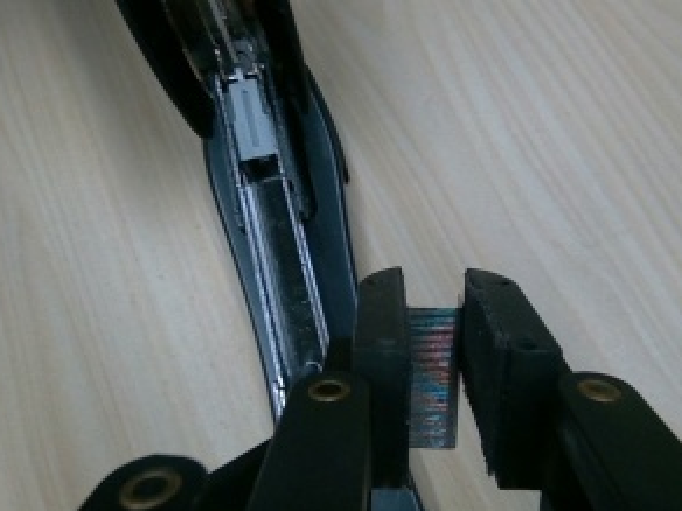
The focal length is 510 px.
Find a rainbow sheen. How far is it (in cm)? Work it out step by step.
Location: (433, 376)
Opposite edges: (434, 309), (434, 446)
Apparent size = 446 - 309 = 137 px
Real size ≈ 2.7 cm
Distance from the camera = focal length · real size / apparent size = 510 · 2.7 / 137 = 10.1 cm
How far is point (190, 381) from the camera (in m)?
0.192
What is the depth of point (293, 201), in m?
0.165
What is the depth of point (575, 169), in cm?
20.5
